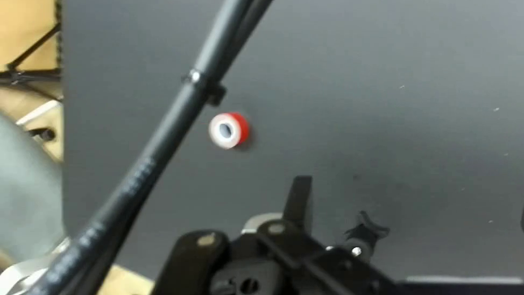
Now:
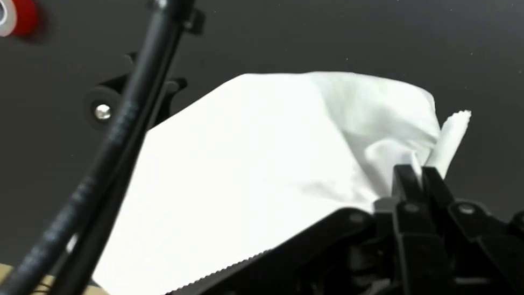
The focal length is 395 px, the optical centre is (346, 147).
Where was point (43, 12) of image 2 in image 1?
[254, 132]
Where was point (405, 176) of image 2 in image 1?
on the gripper
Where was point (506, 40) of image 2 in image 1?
out of view
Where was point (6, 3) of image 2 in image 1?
[235, 126]
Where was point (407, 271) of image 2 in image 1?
on the gripper
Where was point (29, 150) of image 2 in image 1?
[220, 219]
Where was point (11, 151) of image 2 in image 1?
[207, 218]
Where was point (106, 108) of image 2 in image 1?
[356, 251]
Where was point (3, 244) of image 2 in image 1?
hidden
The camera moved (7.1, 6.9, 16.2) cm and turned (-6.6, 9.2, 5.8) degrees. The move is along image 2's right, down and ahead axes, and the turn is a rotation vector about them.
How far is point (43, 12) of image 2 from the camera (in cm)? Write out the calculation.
Match in image 1: (254, 132)
Lens distortion: small
Without the rotation = (254, 132) rotated by (6.6, -9.2, -5.8) degrees = (179, 97)
Parallax in x = 179 - 43 = 136 px
Pixels from centre = 179 - 346 = -167 px
Depth = (focal length · move right - pixels from centre · move ahead) / parallax = (395 · 7.1 - (-167) · 16.2) / 136 = (2804.5 - (-2705.4)) / 136 = 5509.9 / 136 = 40.5 cm
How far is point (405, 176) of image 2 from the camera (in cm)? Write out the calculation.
Match in image 1: it moves with the camera, so can't triangulate
Estimated depth ≈ 15.3 cm
